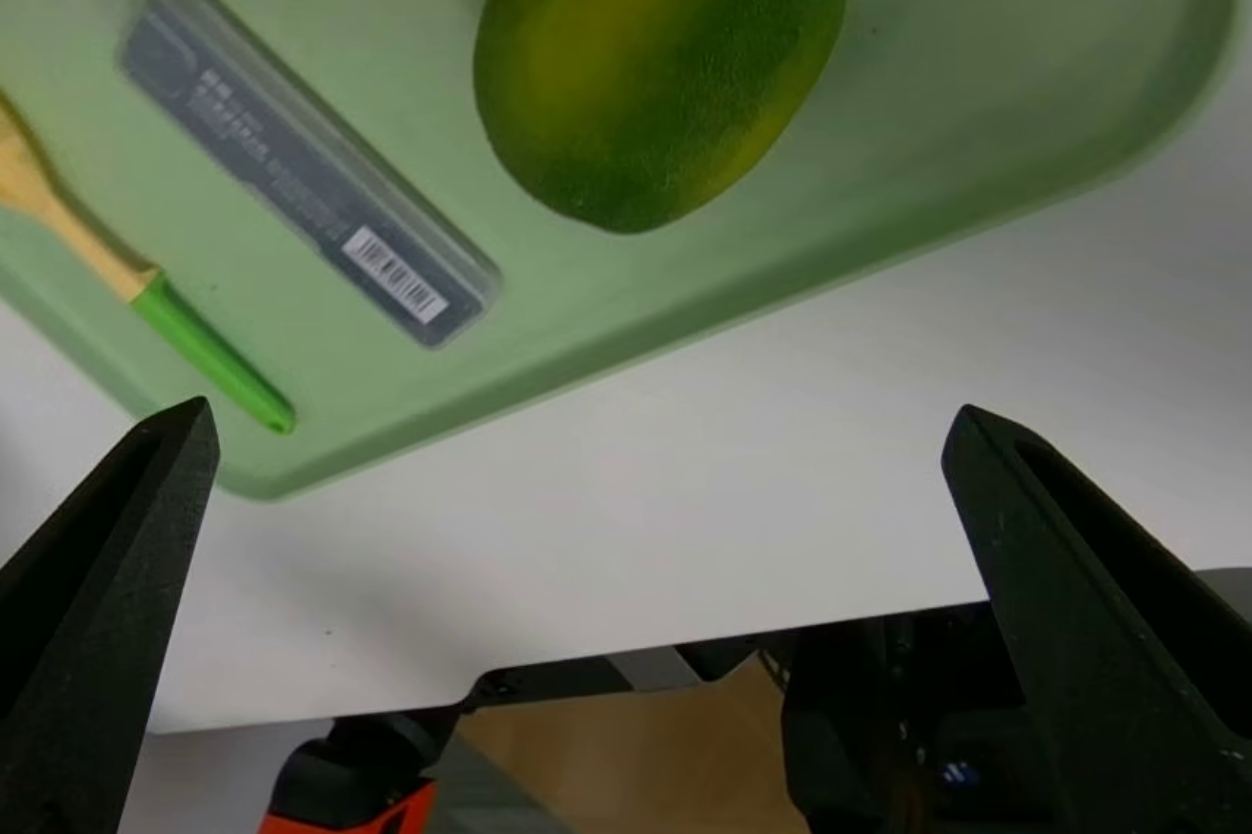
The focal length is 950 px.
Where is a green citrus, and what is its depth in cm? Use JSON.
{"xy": [656, 69], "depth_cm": 16.8}
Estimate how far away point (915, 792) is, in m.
0.445
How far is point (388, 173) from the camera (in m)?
0.273
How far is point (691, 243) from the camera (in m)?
0.257
